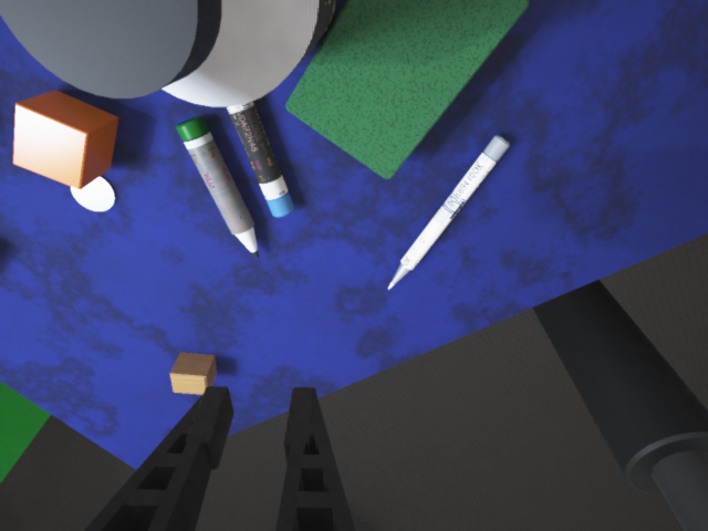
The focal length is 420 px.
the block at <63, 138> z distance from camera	20.5 centimeters
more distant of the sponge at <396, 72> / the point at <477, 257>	the point at <477, 257>
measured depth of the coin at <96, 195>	25.4 centimeters
